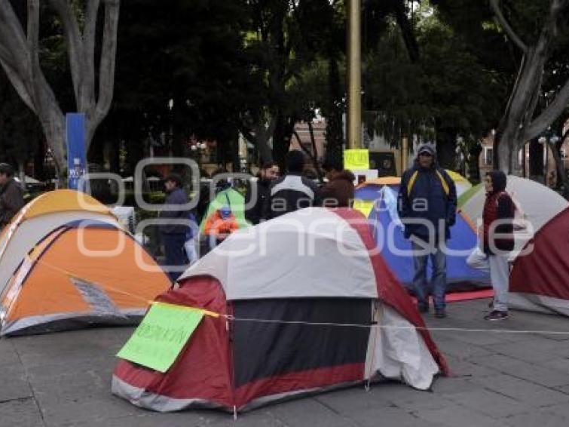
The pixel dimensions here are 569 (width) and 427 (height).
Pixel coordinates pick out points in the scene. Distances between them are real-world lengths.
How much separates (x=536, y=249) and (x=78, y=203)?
5893mm

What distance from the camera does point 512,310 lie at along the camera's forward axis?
29.2ft

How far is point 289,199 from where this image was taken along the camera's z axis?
7.71 m

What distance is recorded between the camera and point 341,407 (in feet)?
17.5

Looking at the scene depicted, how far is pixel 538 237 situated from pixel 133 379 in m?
5.58

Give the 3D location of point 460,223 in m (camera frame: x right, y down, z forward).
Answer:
(2.58, 0.15, 10.25)

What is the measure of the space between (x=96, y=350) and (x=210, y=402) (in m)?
2.40

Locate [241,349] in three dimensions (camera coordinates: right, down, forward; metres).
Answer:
(-0.32, 1.02, 5.29)

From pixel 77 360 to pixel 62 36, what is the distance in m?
18.2

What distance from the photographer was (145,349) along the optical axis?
5.61m

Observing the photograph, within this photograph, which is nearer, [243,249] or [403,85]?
[243,249]

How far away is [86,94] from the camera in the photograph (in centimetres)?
1469

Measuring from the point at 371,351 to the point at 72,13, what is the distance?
1136 centimetres

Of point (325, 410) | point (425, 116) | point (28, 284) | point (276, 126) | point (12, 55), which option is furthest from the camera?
point (276, 126)

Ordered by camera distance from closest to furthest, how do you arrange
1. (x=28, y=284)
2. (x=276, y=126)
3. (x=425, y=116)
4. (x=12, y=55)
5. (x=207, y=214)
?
1. (x=28, y=284)
2. (x=207, y=214)
3. (x=12, y=55)
4. (x=425, y=116)
5. (x=276, y=126)

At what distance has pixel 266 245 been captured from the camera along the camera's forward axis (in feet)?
18.5

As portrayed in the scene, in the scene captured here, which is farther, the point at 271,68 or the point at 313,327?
the point at 271,68

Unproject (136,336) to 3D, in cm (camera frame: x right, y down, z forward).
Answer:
(-122, 101, 582)

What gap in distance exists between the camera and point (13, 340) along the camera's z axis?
767 cm

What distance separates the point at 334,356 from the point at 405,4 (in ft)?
73.3

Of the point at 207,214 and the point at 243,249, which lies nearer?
the point at 243,249

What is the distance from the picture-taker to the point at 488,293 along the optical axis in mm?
9969

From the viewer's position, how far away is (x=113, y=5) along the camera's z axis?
14.2 metres
